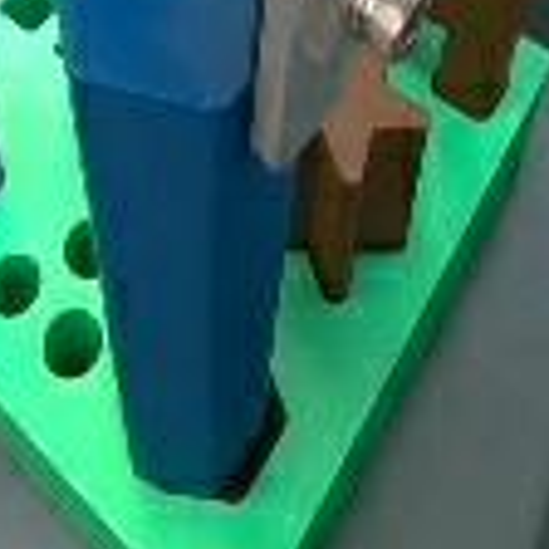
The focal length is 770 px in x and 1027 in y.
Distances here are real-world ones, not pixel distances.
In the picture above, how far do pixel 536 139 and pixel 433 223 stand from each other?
0.111 meters

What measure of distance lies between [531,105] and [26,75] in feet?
0.704

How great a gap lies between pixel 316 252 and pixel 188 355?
0.329 ft

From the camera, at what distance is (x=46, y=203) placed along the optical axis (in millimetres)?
299

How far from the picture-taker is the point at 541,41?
40.6 cm

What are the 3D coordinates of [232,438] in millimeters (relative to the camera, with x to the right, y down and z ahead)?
(-13, 35, 229)

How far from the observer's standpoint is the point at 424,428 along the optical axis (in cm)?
32.0

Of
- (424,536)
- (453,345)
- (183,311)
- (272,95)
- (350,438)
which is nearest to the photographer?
(272,95)

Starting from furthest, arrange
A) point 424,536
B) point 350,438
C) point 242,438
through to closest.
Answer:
point 424,536 → point 350,438 → point 242,438

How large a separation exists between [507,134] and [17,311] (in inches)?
8.08

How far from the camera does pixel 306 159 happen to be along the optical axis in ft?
0.856

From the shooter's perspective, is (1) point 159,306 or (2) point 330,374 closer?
(1) point 159,306

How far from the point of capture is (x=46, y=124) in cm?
31.4

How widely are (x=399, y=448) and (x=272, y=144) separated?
0.202 meters

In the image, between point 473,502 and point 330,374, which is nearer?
point 330,374

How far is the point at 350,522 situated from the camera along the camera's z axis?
0.304 m

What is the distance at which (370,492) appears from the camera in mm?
308

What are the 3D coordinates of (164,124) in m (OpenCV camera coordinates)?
(-0.019, -0.019, 0.130)

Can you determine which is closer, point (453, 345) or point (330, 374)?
point (330, 374)

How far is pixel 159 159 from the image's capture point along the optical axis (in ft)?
0.450

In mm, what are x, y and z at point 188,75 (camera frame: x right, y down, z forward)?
(-14, -25, 127)

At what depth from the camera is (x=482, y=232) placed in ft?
1.131

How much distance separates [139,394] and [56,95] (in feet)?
0.505
